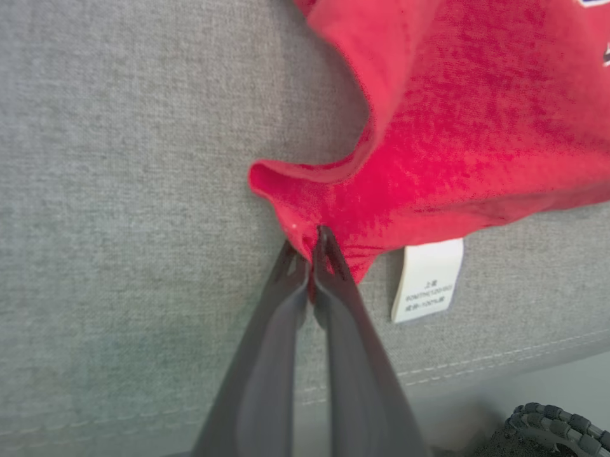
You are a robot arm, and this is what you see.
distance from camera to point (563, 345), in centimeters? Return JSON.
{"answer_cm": 14.4}
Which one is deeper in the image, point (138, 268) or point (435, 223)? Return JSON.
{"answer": "point (435, 223)"}
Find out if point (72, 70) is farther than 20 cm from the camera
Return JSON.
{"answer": false}
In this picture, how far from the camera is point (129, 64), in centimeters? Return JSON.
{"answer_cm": 8.8}
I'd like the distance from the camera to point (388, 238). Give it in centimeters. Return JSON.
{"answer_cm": 10.9}
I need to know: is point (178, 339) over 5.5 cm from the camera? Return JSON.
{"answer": true}
